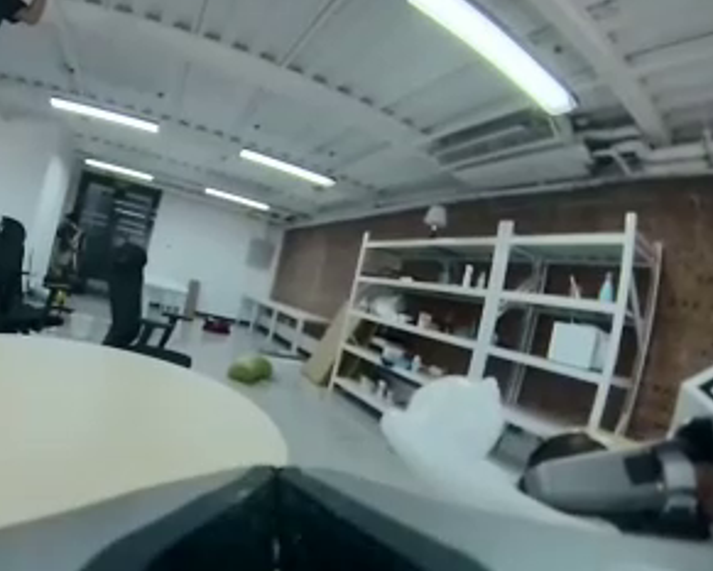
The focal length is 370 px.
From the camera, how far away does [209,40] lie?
2229 millimetres

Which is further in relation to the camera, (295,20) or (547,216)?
(547,216)

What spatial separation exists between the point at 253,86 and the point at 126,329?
7.566ft

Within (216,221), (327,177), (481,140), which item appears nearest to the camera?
(481,140)

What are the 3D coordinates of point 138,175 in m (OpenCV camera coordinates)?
(-2.952, -1.576, 4.409)

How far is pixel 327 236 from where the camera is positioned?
5484mm

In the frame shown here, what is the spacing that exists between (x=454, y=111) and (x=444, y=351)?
2125 millimetres

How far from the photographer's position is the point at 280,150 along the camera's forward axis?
4.25 meters

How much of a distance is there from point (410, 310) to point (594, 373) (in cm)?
222.4

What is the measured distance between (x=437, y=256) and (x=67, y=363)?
11.169 ft

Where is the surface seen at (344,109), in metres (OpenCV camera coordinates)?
(-0.059, -1.433, 2.879)

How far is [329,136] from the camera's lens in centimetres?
368.8

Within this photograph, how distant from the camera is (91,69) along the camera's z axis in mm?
2594

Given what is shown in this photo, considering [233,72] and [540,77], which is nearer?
[540,77]

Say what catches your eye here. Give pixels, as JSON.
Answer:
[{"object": "dish", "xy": [461, 422]}]

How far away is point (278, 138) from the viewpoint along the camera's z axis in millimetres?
3920

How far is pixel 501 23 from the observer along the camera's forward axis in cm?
145.9

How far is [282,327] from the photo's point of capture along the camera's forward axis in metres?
5.29
